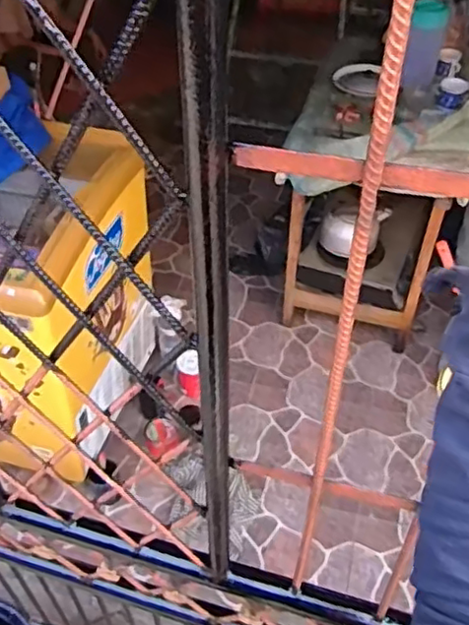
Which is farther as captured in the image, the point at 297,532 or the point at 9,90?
the point at 297,532

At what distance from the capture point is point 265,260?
2449mm

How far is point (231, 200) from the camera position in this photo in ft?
9.288

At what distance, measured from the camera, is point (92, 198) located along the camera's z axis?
4.830ft

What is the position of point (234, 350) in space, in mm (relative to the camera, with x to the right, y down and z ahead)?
(-5, 139, 2238)

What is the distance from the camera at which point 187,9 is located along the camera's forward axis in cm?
38.6

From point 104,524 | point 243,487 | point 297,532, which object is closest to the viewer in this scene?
point 104,524

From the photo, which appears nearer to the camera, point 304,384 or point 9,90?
point 9,90

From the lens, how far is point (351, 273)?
0.493 m

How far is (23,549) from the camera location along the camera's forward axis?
117.4 centimetres

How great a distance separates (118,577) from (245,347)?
1.238 meters

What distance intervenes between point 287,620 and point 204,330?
0.670m

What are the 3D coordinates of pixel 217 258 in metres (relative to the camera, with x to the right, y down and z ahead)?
(-0.015, -0.044, 0.520)

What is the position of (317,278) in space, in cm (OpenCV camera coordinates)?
(27.8, -11.4, 213.7)

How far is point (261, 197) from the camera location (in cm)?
275.6

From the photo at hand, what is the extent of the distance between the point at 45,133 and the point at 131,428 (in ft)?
3.161

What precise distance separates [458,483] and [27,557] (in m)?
1.097

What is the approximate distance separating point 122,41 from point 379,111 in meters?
0.177

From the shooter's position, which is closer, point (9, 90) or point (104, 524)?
point (104, 524)

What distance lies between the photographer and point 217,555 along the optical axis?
36.11 inches

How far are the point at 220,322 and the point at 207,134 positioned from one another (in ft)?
0.625

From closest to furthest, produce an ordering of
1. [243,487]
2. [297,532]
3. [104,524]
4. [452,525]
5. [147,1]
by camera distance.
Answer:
[452,525] < [147,1] < [104,524] < [297,532] < [243,487]

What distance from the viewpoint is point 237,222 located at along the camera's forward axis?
2.832m
